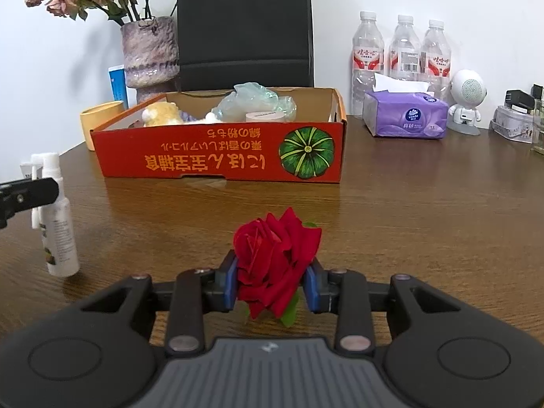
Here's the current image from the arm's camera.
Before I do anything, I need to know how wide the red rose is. To fit around the red rose, the fingers should spread 34 mm.
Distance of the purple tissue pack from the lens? The camera sees the purple tissue pack at a depth of 438 mm.
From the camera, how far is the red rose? From the lens, the red rose is about 121 mm away.
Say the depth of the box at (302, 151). The box at (302, 151) lies at roughly 306 mm from the camera.
